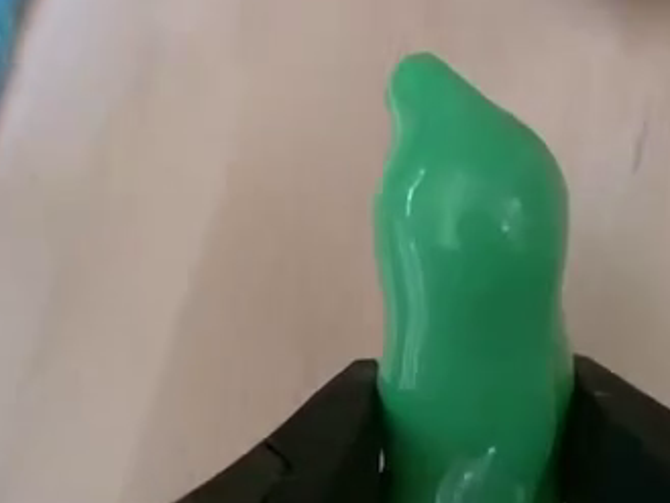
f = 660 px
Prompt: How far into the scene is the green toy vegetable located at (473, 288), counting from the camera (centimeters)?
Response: 8.0 centimeters

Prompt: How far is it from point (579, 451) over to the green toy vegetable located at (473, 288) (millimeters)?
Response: 23 millimeters

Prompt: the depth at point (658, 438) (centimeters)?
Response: 7.1 centimeters

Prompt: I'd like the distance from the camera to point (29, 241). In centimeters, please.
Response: 22.2 centimeters

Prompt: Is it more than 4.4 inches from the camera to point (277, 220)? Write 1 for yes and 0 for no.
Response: 1

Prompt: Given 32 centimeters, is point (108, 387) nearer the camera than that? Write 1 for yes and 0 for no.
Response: 1

